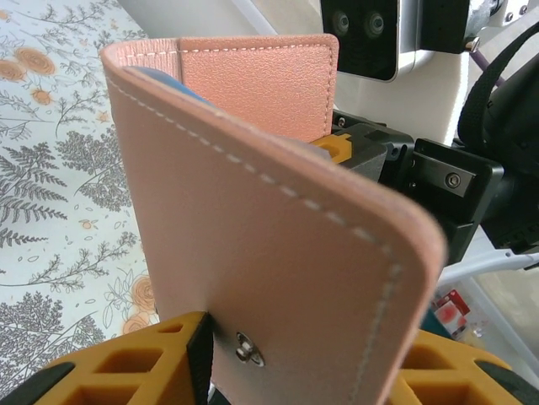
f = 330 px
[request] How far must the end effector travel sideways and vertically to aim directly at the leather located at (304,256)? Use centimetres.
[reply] right: 0.4 and up: 4.1
